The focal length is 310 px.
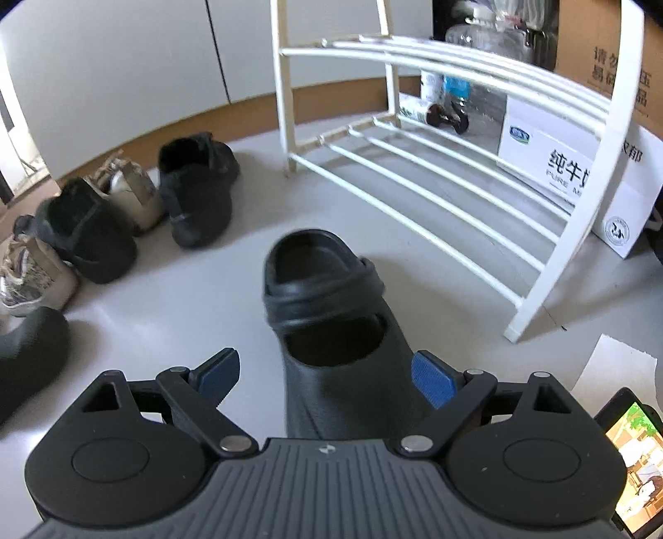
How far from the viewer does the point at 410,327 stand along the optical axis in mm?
287

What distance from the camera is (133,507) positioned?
34 millimetres

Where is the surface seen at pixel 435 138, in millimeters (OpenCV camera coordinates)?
(214, -286, 541)

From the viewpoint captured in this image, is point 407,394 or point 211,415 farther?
point 407,394

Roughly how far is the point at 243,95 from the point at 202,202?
0.347 metres

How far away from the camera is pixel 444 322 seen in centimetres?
28.6

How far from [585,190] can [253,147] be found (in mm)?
584

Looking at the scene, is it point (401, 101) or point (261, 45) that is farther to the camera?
point (401, 101)

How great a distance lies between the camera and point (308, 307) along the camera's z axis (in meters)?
0.184

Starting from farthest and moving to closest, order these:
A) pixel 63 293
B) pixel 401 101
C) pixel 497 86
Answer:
pixel 401 101
pixel 63 293
pixel 497 86

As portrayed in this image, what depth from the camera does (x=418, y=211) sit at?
397mm

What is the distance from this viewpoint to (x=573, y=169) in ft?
1.079

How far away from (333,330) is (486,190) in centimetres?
36.8

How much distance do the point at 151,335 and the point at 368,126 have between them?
497 mm

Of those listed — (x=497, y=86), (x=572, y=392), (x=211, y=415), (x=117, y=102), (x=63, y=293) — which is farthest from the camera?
(x=117, y=102)

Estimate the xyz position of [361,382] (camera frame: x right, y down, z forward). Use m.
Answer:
(0.019, 0.058, 0.173)

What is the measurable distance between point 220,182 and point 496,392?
40.0cm

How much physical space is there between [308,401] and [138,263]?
35.5 centimetres

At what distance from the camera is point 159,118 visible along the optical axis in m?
0.520

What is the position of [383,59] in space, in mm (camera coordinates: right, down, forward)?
(52, -208, 231)

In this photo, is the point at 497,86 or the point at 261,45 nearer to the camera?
the point at 497,86

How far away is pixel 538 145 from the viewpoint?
1.202 ft

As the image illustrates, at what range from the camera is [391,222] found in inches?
15.24
